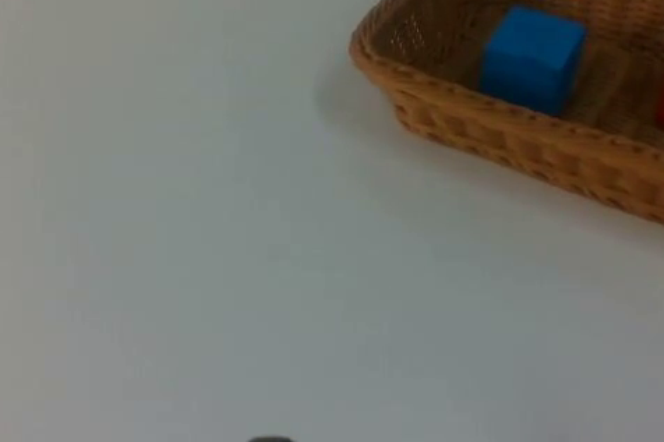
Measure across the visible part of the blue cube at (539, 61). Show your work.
Physical size: about 5.8 cm
Edge pixels: (487, 47), (575, 72)
Apparent size = sqrt((575 - 487)^2 + (72 - 47)^2) = 91 px
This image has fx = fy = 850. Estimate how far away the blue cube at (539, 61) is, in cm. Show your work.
Distance = focal length * physical size / apparent size = 850 * 5.8 / 91 = 54.2 cm
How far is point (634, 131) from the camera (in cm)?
55.4
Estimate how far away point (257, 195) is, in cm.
54.5
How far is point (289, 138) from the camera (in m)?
0.578
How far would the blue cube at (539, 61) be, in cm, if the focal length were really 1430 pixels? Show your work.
Distance = focal length * physical size / apparent size = 1430 * 5.8 / 91 = 91.1 cm
